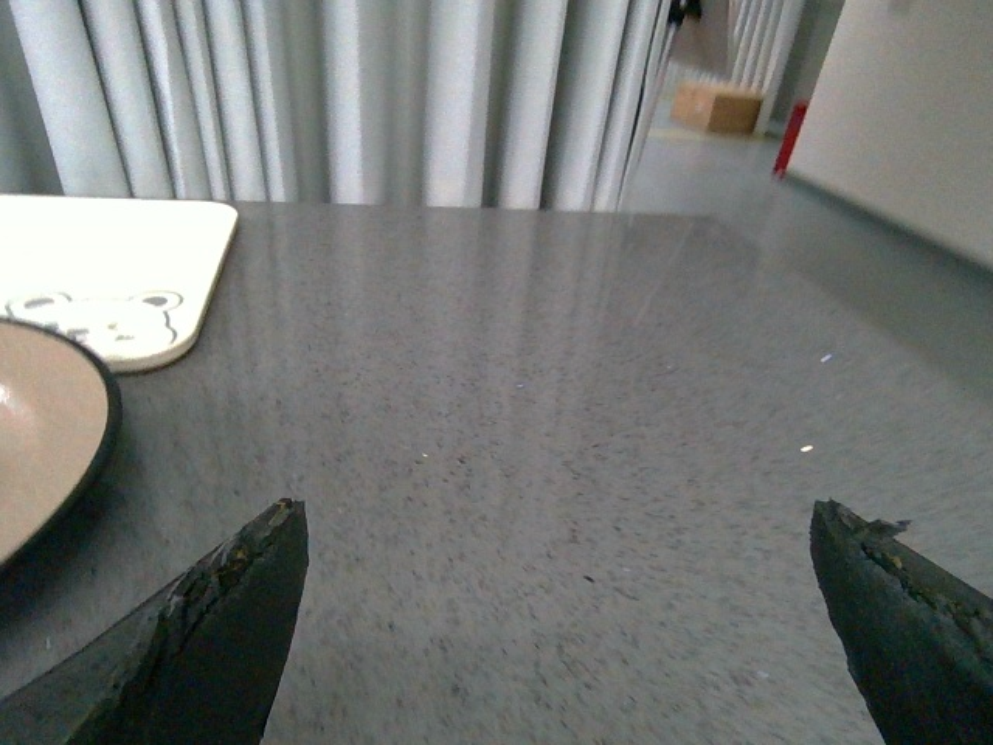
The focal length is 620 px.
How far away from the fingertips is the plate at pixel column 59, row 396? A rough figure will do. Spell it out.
two hundred forty-four millimetres
